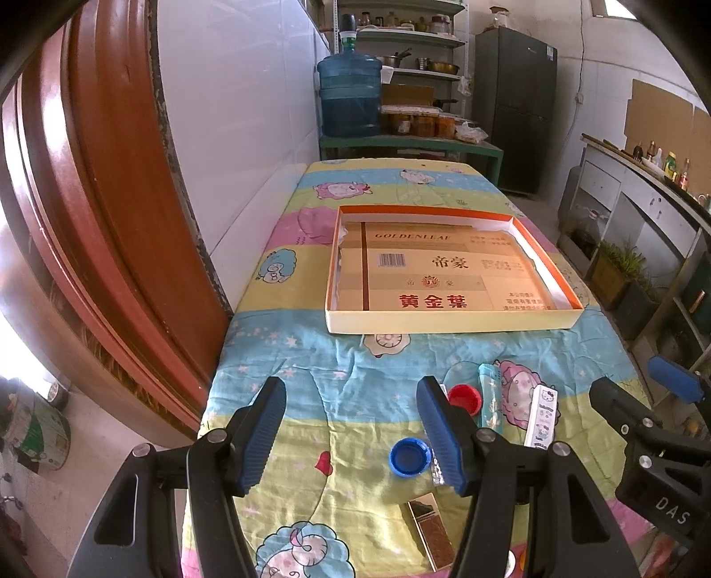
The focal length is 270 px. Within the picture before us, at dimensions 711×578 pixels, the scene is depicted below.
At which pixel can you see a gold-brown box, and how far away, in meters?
(431, 531), 0.130 meters

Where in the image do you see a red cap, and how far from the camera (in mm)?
[465, 397], 211 mm

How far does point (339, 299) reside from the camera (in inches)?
11.85

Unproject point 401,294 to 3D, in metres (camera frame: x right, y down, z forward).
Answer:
(0.054, -0.019, 0.303)

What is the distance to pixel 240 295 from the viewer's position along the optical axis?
1.019ft

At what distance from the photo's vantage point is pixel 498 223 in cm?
40.1

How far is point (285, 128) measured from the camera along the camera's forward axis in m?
0.47

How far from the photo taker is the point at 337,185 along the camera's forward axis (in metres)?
0.56

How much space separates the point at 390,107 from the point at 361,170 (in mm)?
604

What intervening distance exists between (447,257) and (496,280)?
7.3 centimetres

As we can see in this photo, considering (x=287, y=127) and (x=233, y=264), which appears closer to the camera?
(x=233, y=264)

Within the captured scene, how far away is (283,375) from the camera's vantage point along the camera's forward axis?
0.24 metres

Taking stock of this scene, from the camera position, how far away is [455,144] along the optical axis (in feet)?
3.09

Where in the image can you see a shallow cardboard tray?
[445,321]

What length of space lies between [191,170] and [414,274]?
0.884 ft

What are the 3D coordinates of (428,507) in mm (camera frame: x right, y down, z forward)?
(51, 133, 144)

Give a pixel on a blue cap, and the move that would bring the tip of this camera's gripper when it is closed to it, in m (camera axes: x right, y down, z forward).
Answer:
(408, 457), offset (0.041, 0.074, 0.050)

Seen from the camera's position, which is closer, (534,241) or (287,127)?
(534,241)

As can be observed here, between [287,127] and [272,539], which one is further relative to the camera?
[287,127]

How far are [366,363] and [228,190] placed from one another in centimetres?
24.1

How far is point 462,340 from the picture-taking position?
25.6cm
